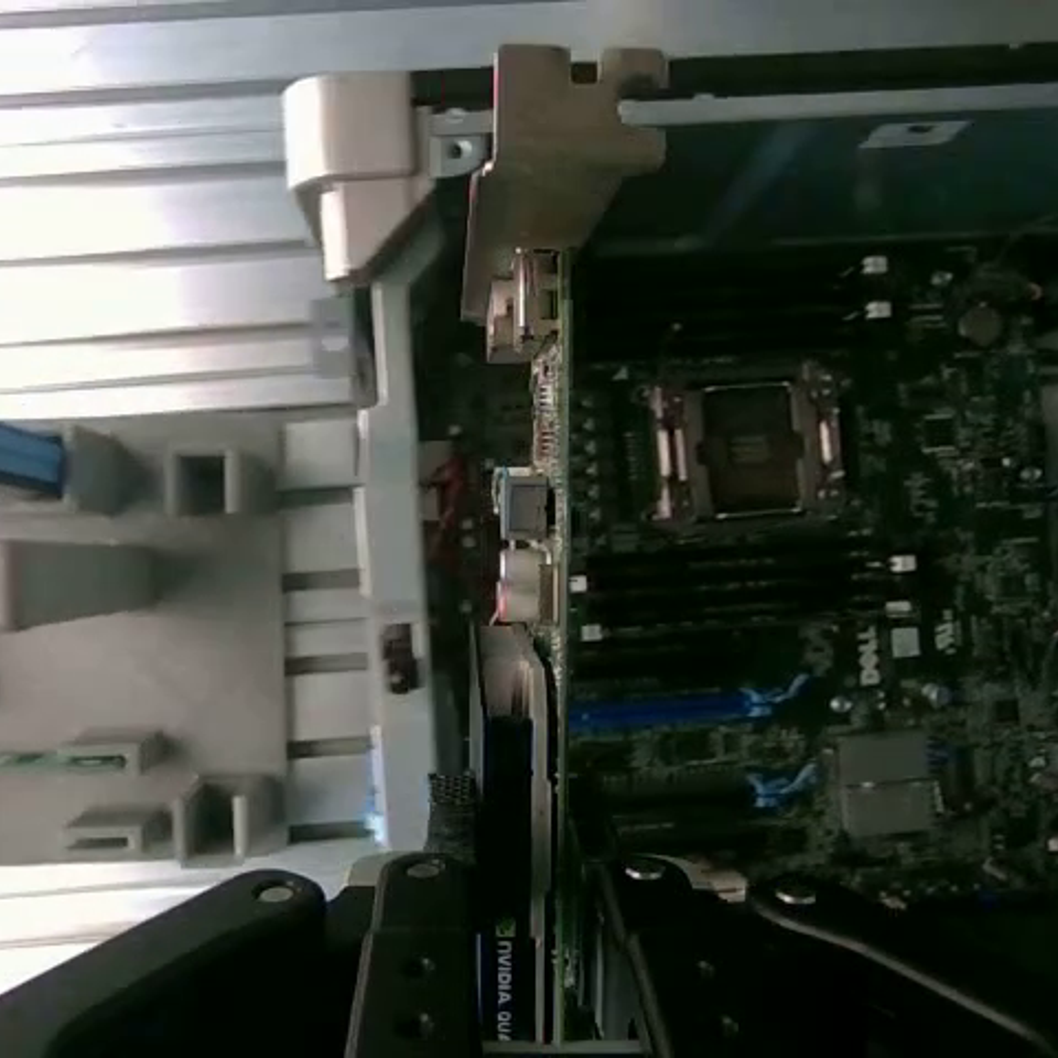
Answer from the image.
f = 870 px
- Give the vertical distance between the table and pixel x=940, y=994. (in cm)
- About 33.3 cm
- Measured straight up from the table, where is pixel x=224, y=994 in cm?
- About 32.5 cm
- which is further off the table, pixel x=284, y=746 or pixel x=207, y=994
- Pixel x=207, y=994
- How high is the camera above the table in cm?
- About 41.3 cm
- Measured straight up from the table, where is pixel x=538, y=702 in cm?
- About 27.4 cm
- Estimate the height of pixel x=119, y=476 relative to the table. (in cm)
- About 0.0 cm
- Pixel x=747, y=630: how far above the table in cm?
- About 1.6 cm
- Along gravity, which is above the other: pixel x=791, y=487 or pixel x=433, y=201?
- Pixel x=433, y=201
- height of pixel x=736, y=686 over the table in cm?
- About 1.6 cm
